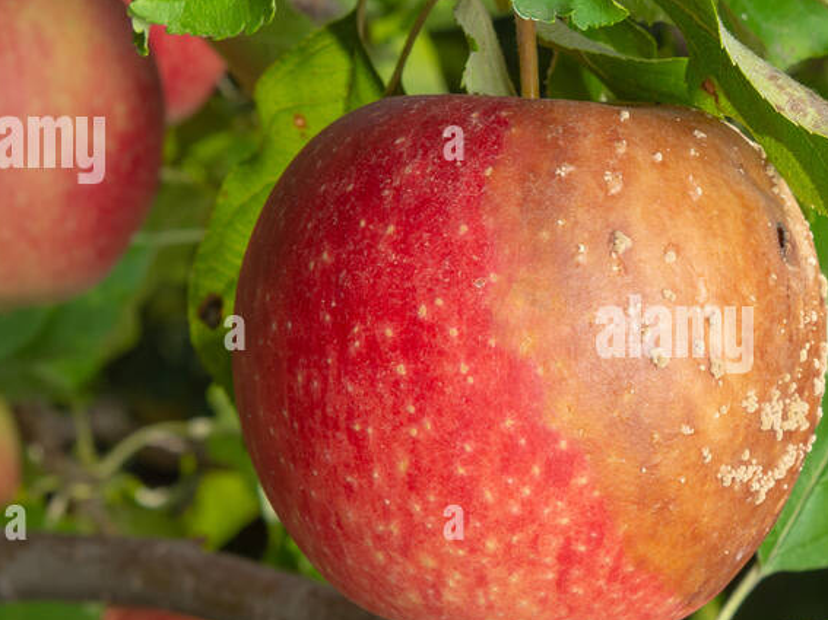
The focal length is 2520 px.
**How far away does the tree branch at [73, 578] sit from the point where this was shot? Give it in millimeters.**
About 442 mm

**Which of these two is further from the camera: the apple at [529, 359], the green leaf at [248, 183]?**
The green leaf

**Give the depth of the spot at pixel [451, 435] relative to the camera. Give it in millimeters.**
About 305 mm

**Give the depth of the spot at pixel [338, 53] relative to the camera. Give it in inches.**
About 13.8 in

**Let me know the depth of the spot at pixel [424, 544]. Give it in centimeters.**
About 31.3 cm

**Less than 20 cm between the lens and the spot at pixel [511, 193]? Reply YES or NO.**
NO

